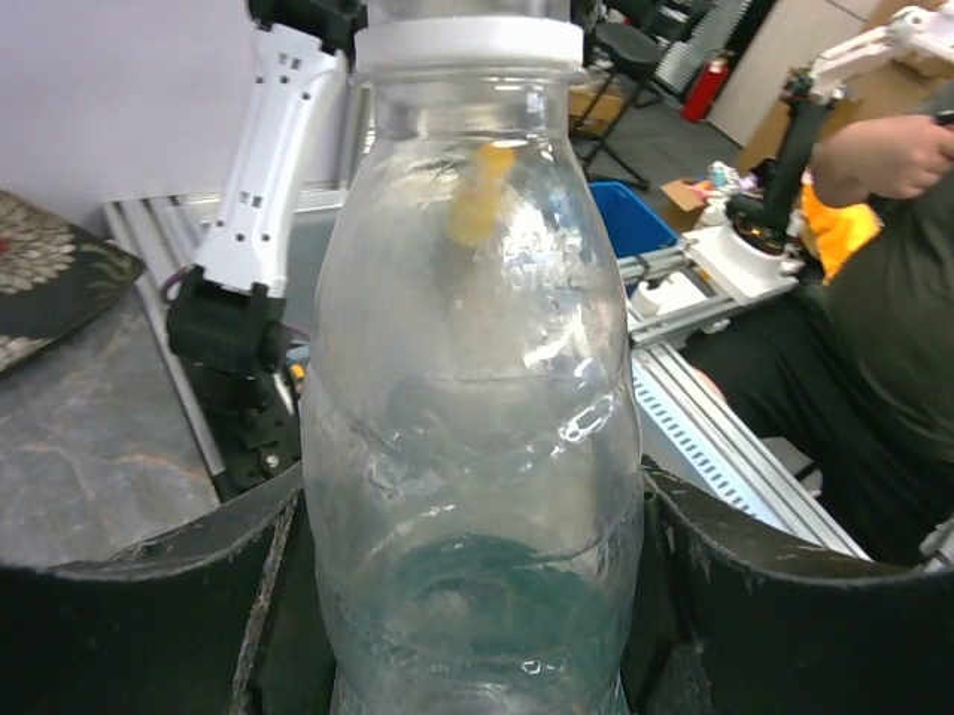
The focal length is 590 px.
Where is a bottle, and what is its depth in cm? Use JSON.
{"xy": [471, 446], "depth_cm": 7.6}
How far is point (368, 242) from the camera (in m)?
0.081
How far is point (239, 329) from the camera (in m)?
0.436
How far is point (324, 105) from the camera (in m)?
0.440
